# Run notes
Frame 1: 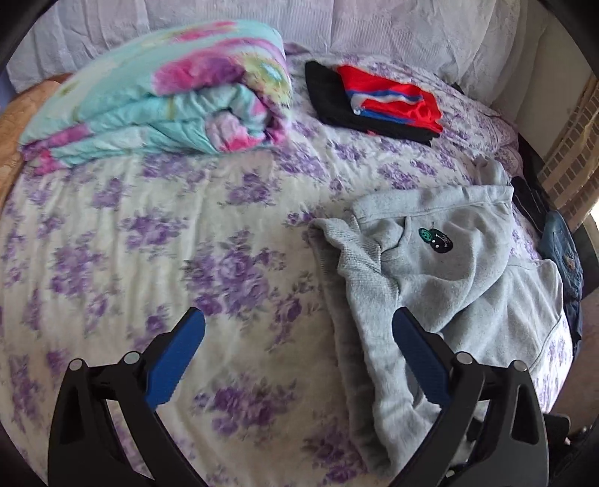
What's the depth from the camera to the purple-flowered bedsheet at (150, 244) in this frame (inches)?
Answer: 6.6 inches
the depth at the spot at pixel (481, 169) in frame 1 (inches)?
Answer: 15.9 inches
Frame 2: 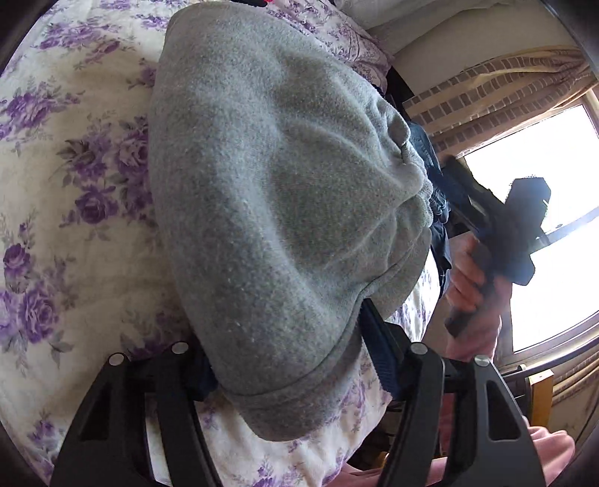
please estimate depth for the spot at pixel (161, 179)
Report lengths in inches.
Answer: 2.8 inches
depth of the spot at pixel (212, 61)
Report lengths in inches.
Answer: 2.9 inches
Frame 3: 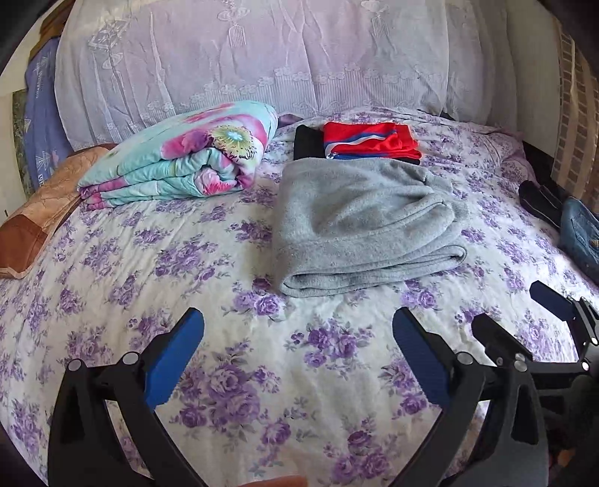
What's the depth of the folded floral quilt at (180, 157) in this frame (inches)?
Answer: 13.3 inches
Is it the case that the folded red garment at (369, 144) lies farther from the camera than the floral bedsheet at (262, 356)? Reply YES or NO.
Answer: YES
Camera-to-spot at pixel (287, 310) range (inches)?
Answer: 7.8 inches
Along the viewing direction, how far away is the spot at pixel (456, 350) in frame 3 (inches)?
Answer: 6.1 inches
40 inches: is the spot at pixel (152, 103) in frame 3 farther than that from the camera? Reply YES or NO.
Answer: NO
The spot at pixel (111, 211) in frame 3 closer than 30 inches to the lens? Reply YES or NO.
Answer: YES
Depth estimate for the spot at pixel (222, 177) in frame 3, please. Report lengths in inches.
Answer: 14.0 inches
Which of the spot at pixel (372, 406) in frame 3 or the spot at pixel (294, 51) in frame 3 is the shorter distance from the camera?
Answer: The spot at pixel (372, 406) in frame 3
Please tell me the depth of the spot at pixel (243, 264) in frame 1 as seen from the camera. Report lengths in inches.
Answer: 7.0 inches
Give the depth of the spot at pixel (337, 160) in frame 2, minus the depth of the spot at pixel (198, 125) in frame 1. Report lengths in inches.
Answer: -4.0 inches
